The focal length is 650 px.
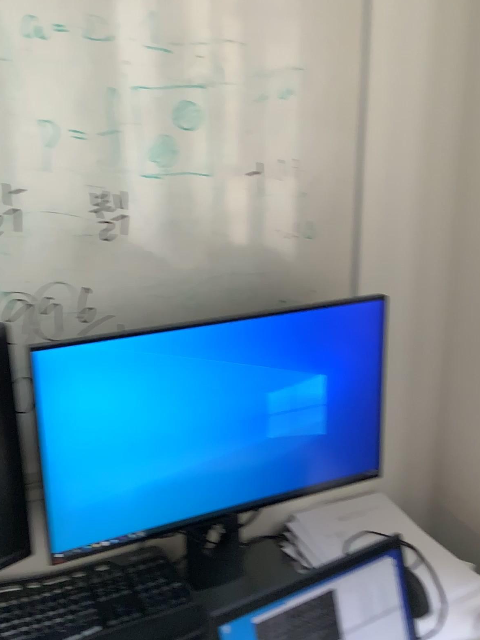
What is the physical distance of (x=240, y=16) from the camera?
0.99 m

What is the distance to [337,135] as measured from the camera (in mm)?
1131

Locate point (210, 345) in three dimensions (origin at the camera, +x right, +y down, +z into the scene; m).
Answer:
(-0.04, 0.04, 0.95)

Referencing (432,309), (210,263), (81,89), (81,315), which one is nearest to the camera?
(81,89)

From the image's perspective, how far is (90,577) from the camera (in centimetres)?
111

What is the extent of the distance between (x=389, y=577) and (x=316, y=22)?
885mm

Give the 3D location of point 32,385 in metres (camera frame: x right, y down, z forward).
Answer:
(-0.31, 0.10, 0.97)

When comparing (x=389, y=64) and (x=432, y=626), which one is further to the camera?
(x=389, y=64)

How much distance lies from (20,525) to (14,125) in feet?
1.93

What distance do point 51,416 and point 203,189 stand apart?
43 centimetres

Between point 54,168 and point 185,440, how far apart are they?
449mm

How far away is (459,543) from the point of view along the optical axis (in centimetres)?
145

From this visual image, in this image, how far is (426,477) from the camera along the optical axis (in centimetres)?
149

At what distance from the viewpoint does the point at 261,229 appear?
1.12 meters

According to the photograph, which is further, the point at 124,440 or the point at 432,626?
the point at 432,626

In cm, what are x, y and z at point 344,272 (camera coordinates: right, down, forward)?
(20, -9, 122)

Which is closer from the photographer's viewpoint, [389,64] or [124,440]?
[124,440]

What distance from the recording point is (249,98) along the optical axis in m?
1.04

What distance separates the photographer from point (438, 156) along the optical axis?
1.26 metres

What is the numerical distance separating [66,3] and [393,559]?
955 mm

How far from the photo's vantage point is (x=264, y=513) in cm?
129

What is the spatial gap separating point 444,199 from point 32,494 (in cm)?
95

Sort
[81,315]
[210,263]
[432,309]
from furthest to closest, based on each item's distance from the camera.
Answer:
1. [432,309]
2. [210,263]
3. [81,315]
